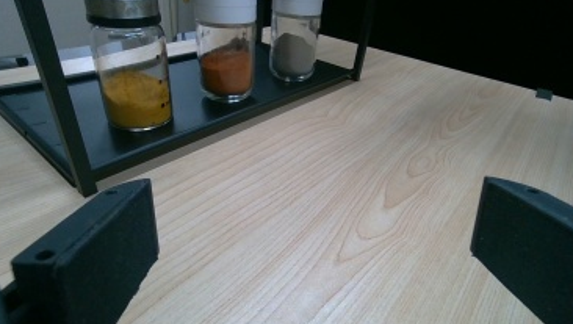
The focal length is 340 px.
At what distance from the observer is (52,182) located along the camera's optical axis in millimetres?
251

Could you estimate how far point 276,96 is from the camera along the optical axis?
0.39 meters

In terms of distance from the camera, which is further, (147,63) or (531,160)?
(531,160)

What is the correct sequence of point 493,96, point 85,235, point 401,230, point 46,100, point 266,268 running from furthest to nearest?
point 493,96 > point 46,100 > point 401,230 > point 266,268 > point 85,235

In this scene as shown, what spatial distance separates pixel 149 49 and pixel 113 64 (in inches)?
1.25

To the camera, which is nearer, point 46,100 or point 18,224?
point 18,224

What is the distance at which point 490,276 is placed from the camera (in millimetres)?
218

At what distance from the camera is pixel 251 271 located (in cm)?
20.1

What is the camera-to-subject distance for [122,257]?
0.07 m

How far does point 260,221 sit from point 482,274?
149 millimetres

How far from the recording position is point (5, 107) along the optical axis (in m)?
0.32

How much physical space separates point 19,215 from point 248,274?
0.520ft

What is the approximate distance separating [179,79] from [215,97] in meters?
0.08

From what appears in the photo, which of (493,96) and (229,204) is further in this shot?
(493,96)

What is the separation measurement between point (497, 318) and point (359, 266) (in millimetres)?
80

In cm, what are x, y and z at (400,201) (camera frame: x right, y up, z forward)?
(9.2, -3.2, 27.8)

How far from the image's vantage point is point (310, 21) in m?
0.41

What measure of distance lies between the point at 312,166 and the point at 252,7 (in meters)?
0.17

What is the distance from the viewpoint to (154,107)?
30.4cm

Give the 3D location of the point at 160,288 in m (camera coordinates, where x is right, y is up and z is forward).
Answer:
(-0.070, -0.070, 0.184)

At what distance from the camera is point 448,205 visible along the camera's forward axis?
10.97 inches

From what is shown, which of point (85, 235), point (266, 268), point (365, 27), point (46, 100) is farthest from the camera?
point (365, 27)

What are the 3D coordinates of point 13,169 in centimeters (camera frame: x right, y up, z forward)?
(-21.4, -0.6, 25.9)
